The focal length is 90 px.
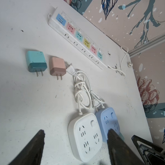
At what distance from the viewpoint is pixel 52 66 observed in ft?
0.822

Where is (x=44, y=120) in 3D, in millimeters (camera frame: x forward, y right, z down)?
(219, -94, 86)

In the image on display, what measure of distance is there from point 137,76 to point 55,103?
2.544ft

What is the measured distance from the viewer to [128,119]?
0.494 m

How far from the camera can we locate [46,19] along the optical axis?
0.311m

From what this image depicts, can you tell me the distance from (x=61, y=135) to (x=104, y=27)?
0.637 metres

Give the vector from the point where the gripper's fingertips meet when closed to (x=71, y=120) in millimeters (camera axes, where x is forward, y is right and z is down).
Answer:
(177, -26, 54)

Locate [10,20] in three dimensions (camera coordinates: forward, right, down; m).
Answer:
(0.226, -0.190, -0.151)

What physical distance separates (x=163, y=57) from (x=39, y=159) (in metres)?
0.894

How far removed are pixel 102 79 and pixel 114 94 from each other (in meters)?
0.105

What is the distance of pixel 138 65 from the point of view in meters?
0.819

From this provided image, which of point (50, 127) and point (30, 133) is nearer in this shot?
point (30, 133)

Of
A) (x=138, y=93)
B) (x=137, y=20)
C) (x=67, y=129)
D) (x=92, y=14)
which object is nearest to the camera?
(x=67, y=129)

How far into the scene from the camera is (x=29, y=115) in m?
0.201

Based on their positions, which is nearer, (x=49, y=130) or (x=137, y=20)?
(x=49, y=130)

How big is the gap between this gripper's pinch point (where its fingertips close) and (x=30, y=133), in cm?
15.3

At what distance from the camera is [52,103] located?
24.4 cm

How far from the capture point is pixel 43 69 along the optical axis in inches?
9.27

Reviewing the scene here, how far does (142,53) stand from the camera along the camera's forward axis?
818 mm

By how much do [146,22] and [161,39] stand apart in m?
0.200

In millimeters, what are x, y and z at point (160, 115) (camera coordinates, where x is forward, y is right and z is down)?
(659, 510, 203)

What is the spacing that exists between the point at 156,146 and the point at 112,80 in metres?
0.287

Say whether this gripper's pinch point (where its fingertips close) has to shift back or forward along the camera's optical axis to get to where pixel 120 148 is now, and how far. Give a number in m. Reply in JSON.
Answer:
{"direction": "back", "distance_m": 0.023}

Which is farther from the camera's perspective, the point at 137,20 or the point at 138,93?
the point at 138,93

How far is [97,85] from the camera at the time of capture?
1.316ft

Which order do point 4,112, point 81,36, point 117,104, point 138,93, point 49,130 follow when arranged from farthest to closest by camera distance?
point 138,93 → point 117,104 → point 81,36 → point 49,130 → point 4,112

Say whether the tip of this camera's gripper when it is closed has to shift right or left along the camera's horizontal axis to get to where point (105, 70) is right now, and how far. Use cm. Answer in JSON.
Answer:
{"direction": "right", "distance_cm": 12.5}
